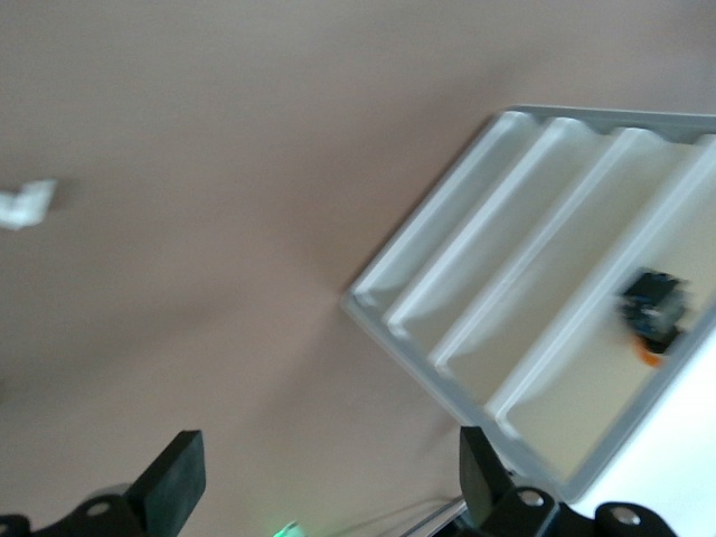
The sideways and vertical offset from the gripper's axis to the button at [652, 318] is 201 mm right and 22 mm up.
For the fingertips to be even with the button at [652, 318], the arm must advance 120 mm.
